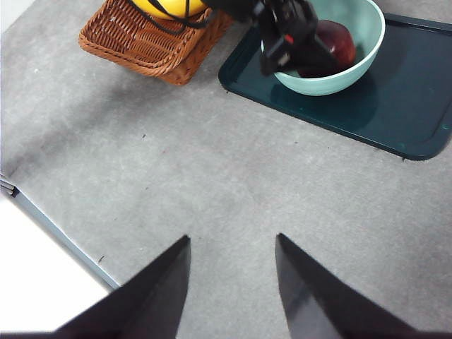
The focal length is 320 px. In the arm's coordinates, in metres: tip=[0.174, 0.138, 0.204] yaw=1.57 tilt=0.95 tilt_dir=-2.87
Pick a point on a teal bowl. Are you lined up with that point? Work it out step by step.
Teal bowl: at (360, 15)
Going straight down, the gripper lands at: (305, 306)
Offset right in the picture ≈ 0.094 m
Offset up in the picture ≈ 0.271 m
Picture right, in the arm's axes = (cos(yaw), sin(yaw)) = (cos(1.57), sin(1.57)) = (0.001, 1.000)
Picture up, in the arm's axes = (-sin(yaw), cos(yaw)) = (-1.000, 0.001)
Move = offset right * picture right + offset up * picture up = 0.094 * (0.001, 1.000) + 0.271 * (-1.000, 0.001) = (-0.271, 0.094) m
Target = tip + move = (0.174, 0.138) + (-0.271, 0.094) = (-0.097, 0.232) m
Distance to move = sqrt((-0.271)^2 + 0.094^2) = 0.287 m
Lined up (within 0.02 m)? 0.287 >= 0.02, so no
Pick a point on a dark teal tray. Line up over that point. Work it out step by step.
Dark teal tray: at (396, 109)
Going straight down, the gripper lands at: (305, 306)
Offset right in the picture ≈ 0.111 m
Offset up in the picture ≈ 0.179 m
Picture right, in the arm's axes = (cos(yaw), sin(yaw)) = (cos(1.57), sin(1.57)) = (0.001, 1.000)
Picture up, in the arm's axes = (-sin(yaw), cos(yaw)) = (-1.000, 0.001)
Move = offset right * picture right + offset up * picture up = 0.111 * (0.001, 1.000) + 0.179 * (-1.000, 0.001) = (-0.179, 0.111) m
Target = tip + move = (0.174, 0.138) + (-0.179, 0.111) = (-0.005, 0.249) m
Distance to move = sqrt((-0.179)^2 + 0.111^2) = 0.211 m
Already lined up (within 0.02 m)? 0.211 >= 0.02, so no
